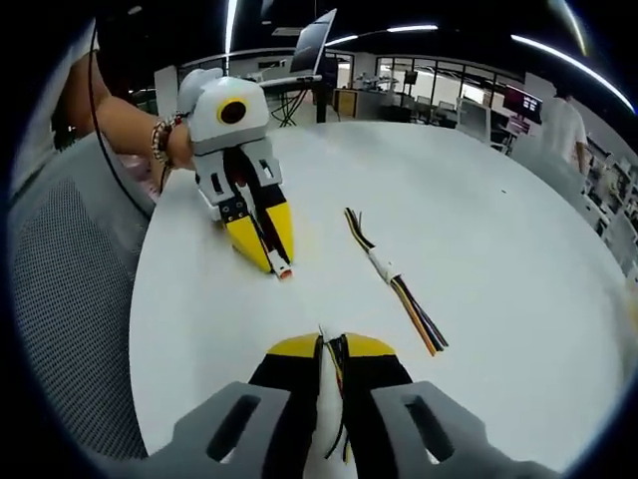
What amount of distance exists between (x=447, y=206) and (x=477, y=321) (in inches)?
6.69

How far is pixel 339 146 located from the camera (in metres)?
0.401

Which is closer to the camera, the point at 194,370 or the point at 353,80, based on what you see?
the point at 194,370

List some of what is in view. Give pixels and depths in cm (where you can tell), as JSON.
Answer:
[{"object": "grey mesh chair", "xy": [70, 289]}, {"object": "counter", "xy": [498, 250], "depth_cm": 18.8}, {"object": "joined cables", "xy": [393, 278]}]

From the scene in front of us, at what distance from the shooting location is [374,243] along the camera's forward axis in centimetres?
19.2

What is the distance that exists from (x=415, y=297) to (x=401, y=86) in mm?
5710

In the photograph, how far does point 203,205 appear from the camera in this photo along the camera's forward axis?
0.780 feet

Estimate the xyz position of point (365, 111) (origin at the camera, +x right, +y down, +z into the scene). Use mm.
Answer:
(856, -2941, 3993)

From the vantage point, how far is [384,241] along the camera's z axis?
194mm

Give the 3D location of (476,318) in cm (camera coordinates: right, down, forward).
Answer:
(12.0, 6.1, 13.1)

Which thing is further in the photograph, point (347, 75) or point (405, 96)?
point (347, 75)

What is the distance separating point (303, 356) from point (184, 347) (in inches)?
3.93

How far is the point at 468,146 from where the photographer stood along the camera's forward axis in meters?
0.568

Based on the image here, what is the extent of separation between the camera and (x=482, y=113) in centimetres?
128.1

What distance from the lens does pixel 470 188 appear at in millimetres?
300

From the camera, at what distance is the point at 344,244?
0.190 meters

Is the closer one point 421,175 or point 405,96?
point 421,175

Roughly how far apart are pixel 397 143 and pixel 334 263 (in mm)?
415
